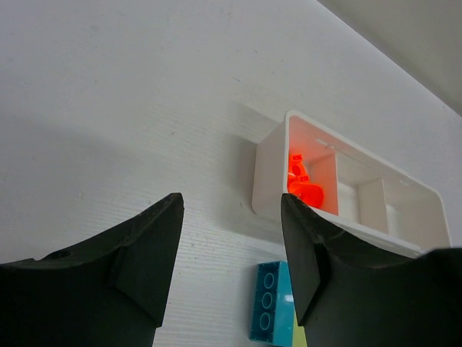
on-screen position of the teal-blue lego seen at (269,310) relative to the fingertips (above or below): below
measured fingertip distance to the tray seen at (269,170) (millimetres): 128
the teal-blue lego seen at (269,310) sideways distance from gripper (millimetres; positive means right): +23
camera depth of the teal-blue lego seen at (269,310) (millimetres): 245
